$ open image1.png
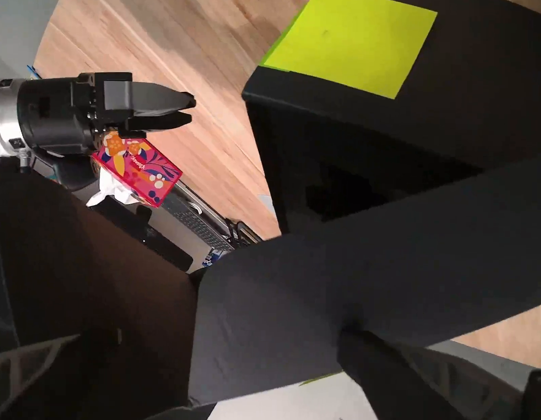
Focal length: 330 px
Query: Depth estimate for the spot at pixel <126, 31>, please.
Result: 45.7 cm
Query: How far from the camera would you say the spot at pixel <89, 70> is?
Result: 63.1 cm
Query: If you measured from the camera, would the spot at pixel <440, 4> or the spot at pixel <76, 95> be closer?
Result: The spot at pixel <440, 4>
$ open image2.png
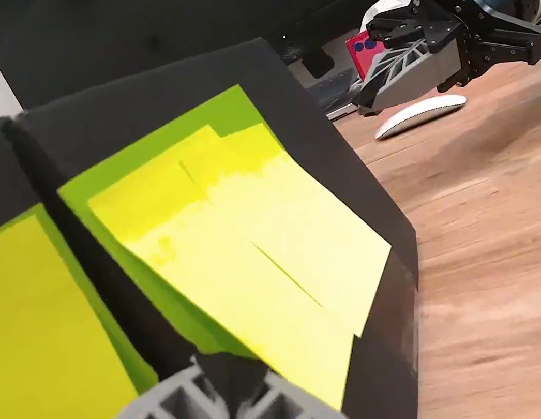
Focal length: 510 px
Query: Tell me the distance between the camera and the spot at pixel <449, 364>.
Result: 20.3 cm
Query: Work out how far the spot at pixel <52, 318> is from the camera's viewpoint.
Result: 12.2 cm
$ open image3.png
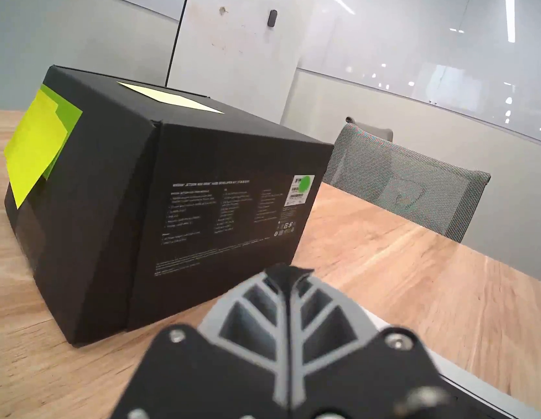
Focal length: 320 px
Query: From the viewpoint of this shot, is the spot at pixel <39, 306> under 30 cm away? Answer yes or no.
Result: Yes
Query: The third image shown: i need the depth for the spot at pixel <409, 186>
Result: 84.2 cm
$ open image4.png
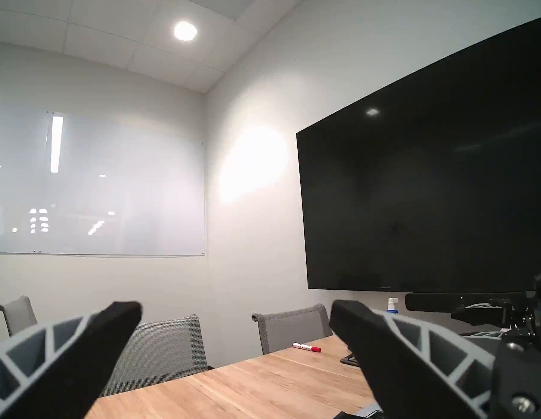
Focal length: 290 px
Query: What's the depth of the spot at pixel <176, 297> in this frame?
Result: 256.5 cm
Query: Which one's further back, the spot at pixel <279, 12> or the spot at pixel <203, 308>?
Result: The spot at pixel <203, 308>
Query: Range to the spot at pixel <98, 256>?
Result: 219.9 cm
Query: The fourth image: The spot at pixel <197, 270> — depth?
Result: 275.7 cm
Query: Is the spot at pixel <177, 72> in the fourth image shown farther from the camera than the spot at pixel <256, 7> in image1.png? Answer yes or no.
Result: Yes
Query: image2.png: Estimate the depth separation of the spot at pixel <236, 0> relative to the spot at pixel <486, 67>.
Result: 81.5 cm
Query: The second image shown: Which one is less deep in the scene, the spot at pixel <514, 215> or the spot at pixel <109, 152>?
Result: The spot at pixel <109, 152>
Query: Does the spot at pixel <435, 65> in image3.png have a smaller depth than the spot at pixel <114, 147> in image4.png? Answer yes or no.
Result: Yes
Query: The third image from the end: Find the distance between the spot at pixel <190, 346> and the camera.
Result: 12.0 cm
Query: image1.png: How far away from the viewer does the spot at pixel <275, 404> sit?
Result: 198.8 cm
